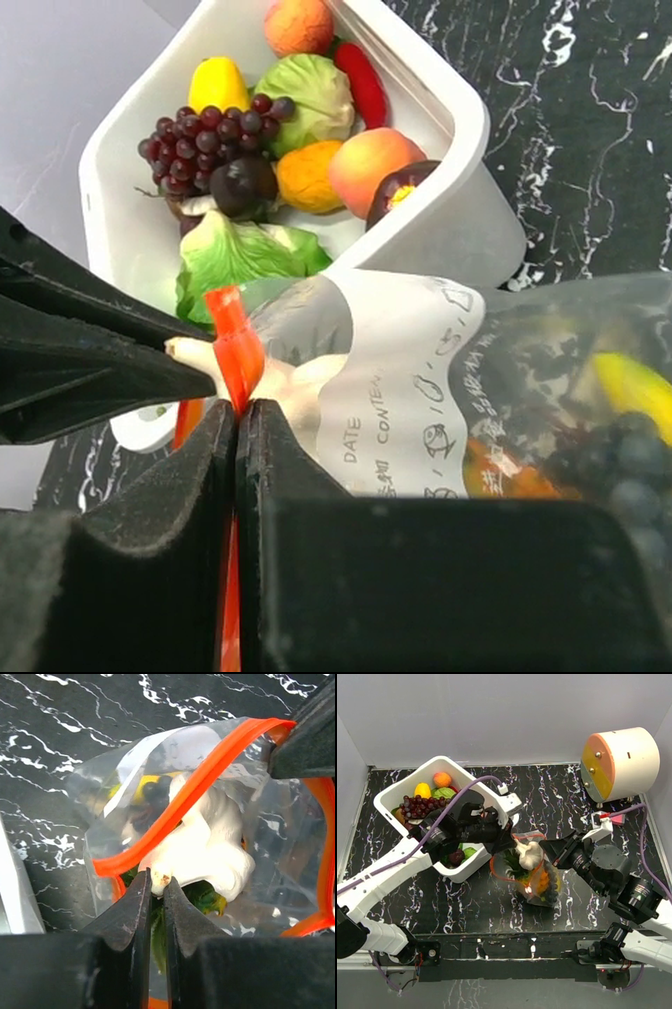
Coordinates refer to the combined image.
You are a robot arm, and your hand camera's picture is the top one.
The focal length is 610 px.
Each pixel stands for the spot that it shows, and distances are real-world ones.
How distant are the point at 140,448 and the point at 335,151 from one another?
0.300m

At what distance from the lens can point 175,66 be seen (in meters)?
0.607

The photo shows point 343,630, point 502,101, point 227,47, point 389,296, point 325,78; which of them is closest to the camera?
point 343,630

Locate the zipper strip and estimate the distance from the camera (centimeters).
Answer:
(234, 346), 13.9 centimeters

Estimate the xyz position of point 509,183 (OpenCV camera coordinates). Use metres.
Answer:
(0.129, -0.115, 0.474)

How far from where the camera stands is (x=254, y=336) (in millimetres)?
143

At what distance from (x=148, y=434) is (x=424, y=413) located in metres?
0.268

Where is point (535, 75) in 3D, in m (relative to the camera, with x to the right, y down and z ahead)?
(0.156, -0.206, 0.496)

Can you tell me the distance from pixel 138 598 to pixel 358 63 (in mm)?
608

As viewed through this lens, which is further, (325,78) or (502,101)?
(325,78)

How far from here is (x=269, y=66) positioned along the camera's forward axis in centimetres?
62.8

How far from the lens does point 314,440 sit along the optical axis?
15.5 centimetres

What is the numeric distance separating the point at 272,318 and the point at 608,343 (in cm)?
25.5

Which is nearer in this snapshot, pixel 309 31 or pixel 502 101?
pixel 502 101

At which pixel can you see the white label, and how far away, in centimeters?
(393,385), 17.1 centimeters

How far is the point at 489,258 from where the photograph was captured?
15.84 inches

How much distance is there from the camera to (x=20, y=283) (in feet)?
0.609

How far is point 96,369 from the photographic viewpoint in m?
0.200

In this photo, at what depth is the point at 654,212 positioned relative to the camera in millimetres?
400
